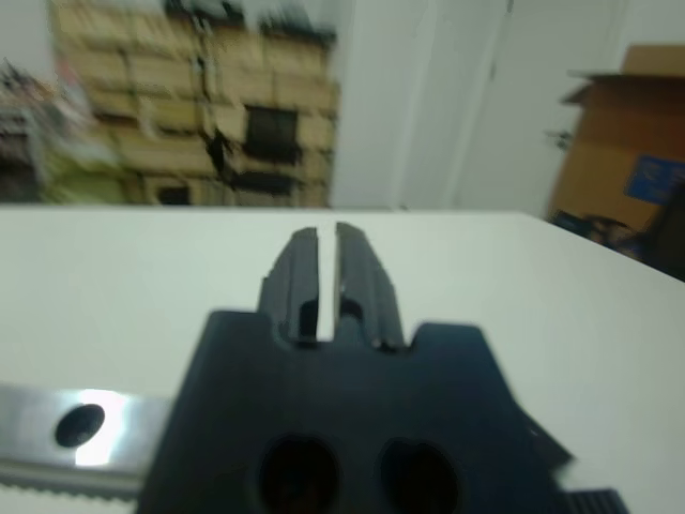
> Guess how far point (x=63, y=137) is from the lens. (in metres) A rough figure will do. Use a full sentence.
In this image, the depth of point (x=63, y=137) is roughly 1.94 metres.
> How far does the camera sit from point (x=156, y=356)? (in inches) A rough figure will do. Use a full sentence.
In camera coordinates, point (x=156, y=356) has a depth of 11 inches.
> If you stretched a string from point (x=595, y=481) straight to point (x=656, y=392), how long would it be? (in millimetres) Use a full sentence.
From point (x=595, y=481) to point (x=656, y=392) it is 164 millimetres.
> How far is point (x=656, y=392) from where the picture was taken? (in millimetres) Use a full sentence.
The depth of point (x=656, y=392) is 300 millimetres.
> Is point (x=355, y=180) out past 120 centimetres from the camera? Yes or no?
yes
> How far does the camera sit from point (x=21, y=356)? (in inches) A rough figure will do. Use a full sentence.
Relative to the camera, point (x=21, y=356) sits at a depth of 10 inches.
